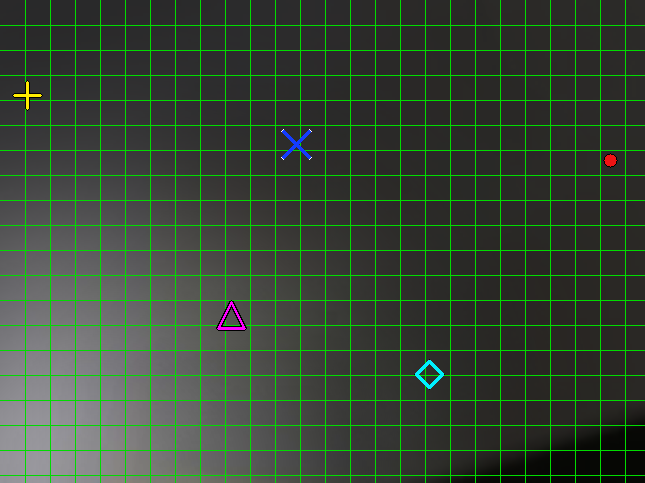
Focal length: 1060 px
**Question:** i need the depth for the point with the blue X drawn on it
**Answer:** about 0.187 m

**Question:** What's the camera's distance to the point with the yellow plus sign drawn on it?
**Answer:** about 0.185 m

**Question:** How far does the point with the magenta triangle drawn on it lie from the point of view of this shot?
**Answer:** about 0.176 m

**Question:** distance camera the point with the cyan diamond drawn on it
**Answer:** about 0.176 m

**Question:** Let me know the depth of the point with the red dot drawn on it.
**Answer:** about 0.193 m

